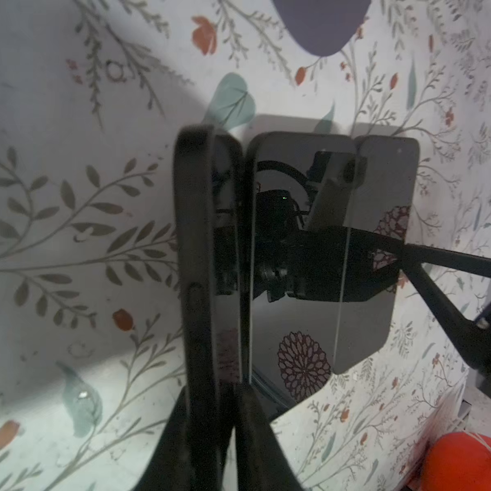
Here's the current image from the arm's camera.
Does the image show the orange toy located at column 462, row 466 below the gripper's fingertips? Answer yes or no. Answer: Yes
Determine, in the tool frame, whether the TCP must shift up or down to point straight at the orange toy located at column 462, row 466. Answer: Down
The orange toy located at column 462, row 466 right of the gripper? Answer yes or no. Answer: Yes
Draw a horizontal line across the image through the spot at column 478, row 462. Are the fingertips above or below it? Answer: Above
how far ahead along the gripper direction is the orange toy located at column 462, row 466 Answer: 11cm
